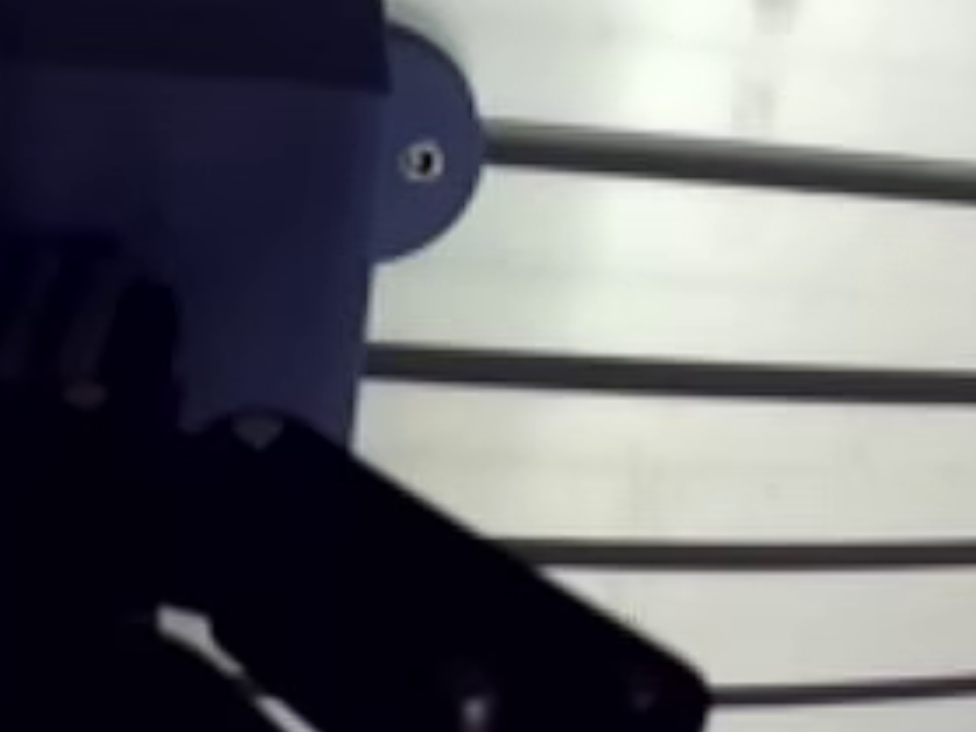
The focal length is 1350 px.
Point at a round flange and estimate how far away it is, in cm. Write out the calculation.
Location: (449, 106)
Endpoints: (426, 246), (438, 46)
Size in pixels = sqrt((438 - 426)**2 + (246 - 46)**2) = 200 px
Physical size ~ 3.6 cm
Depth = focal length * physical size / size in pixels = 1350 * 3.6 / 200 = 24.3 cm
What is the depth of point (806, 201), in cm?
25.2
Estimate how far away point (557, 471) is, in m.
0.282
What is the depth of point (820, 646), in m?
0.308
